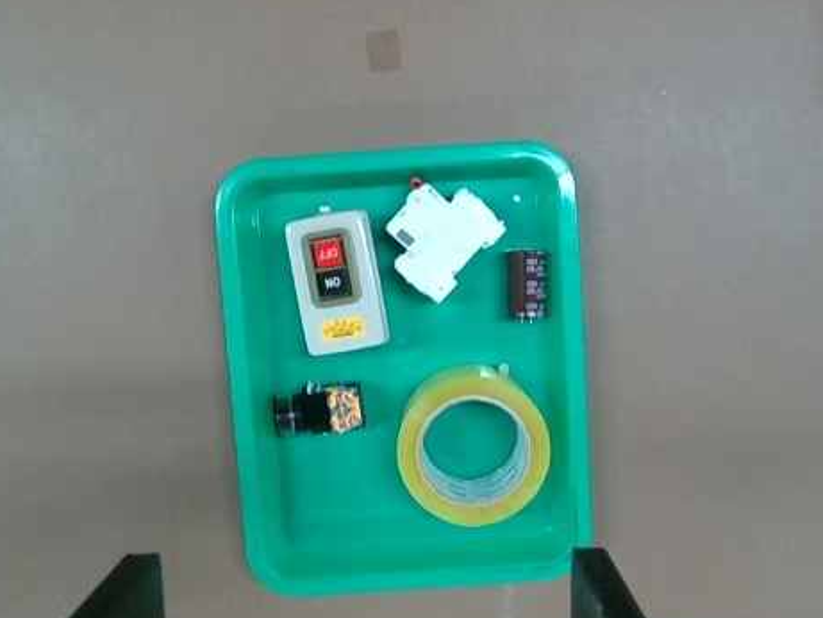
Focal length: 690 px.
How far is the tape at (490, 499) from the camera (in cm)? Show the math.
Actual span ≈ 10.8 cm
Opposite edges: (399, 445), (548, 445)
Apparent span = 548 − 399 = 149 px
Depth = focal length × actual span / apparent span = 690 × 10.8 / 149 = 50.0 cm
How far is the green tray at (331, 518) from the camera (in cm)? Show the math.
Actual span ≈ 33.3 cm
Opposite edges: (392, 150), (421, 586)
Apparent span = √((421 − 392)² + (586 − 150)²) = 437 px
Depth = focal length × actual span / apparent span = 690 × 33.3 / 437 = 52.6 cm
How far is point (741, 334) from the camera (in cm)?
54.1
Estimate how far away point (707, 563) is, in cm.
55.9
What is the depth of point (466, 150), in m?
0.506
